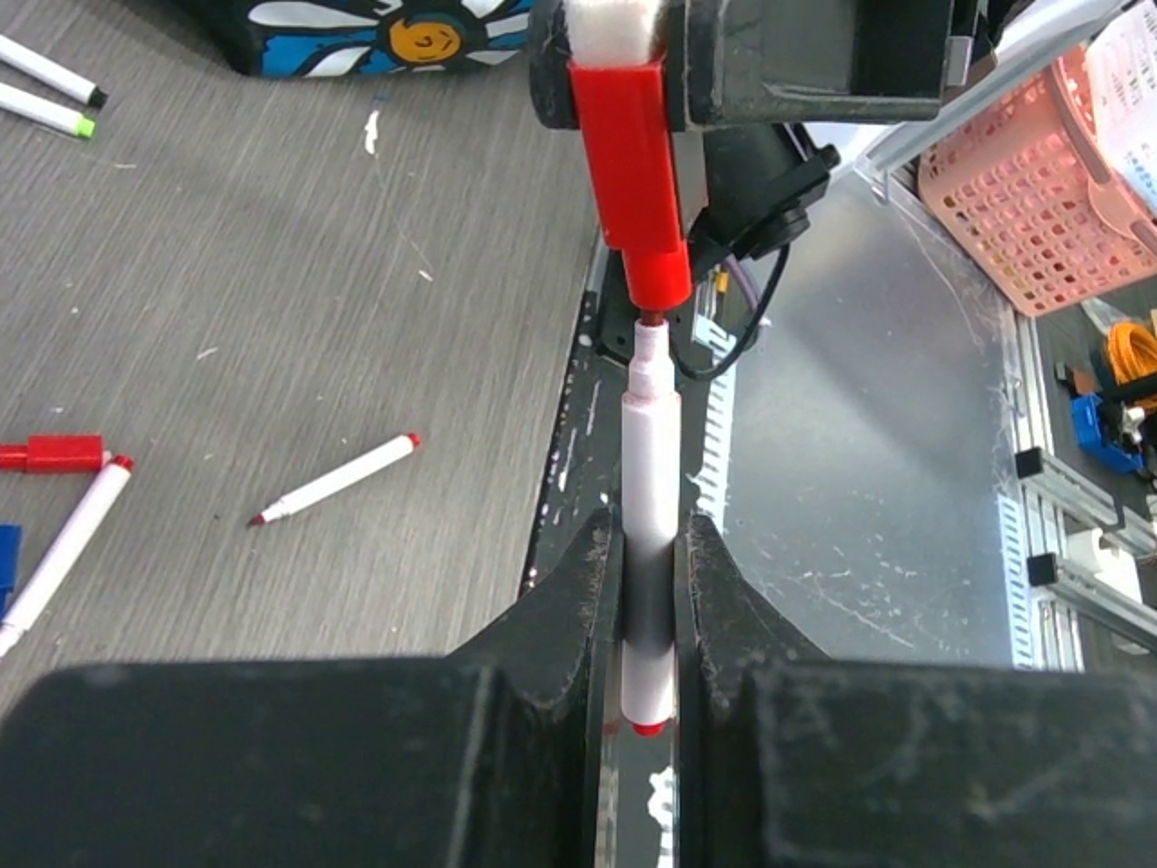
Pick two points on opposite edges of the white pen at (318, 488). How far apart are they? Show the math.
Real size ≈ 8.7 cm
Edge pixels: (249, 523), (420, 437)
Size in pixels = sqrt((420 - 249)^2 + (523 - 437)^2) = 191 px
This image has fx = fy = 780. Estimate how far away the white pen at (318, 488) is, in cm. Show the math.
Distance = focal length * real size / size in pixels = 780 * 8.7 / 191 = 35.5 cm
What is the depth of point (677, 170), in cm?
9.2
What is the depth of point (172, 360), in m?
0.34
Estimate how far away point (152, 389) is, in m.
0.33
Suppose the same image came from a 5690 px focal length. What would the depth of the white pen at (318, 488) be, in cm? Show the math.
Distance = focal length * real size / size in pixels = 5690 * 8.7 / 191 = 259.2 cm
